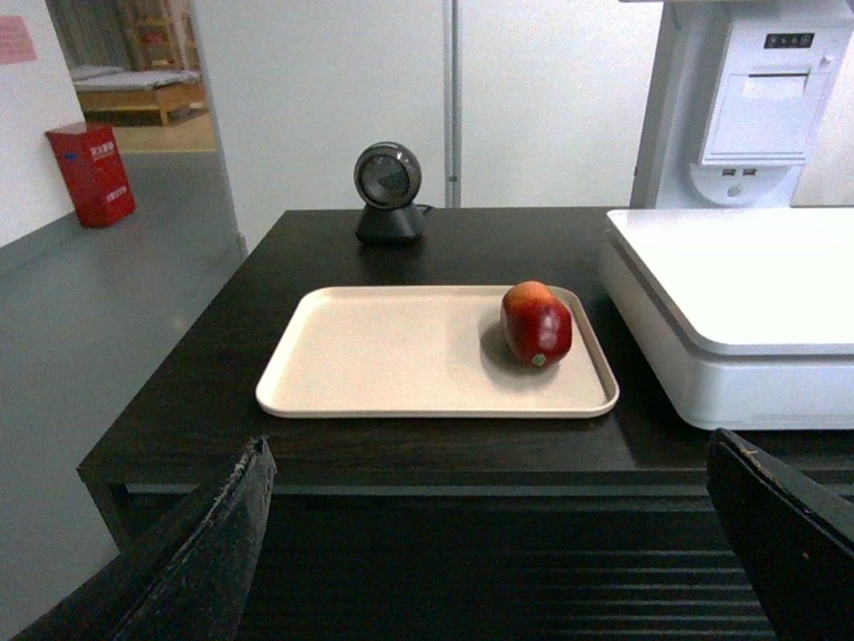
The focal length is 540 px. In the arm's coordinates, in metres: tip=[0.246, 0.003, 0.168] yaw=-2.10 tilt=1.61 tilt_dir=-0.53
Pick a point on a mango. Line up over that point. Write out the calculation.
Mango: pixel (537, 322)
Going straight down, the gripper lands: below the image
Offset right in the image ~ 0.077 m
Offset up in the image ~ 0.334 m
Image right, in the arm's axes = (cos(yaw), sin(yaw)) = (cos(-2.10), sin(-2.10)) = (-0.505, -0.863)
Image up, in the arm's axes = (-sin(yaw), cos(yaw)) = (0.863, -0.505)
Move = offset right * image right + offset up * image up = 0.077 * (-0.505, -0.863) + 0.334 * (0.863, -0.505) = (0.249, -0.235) m
New position = tip + move = (0.246, 0.003) + (0.249, -0.235) = (0.495, -0.232) m
Length of the move = sqrt(0.249**2 + (-0.235)**2) = 0.342 m
Lined up already (within 0.02 m)? 0.342 >= 0.02, so no
